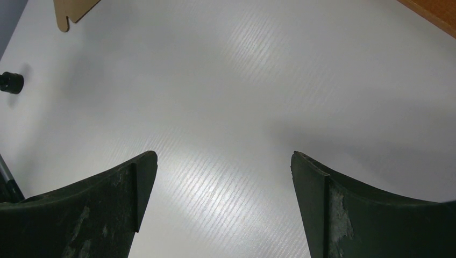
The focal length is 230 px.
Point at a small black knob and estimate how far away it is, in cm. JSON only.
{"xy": [11, 81], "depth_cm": 43.9}
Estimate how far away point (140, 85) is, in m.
0.32
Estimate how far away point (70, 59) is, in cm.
39.4
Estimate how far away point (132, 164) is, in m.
0.12
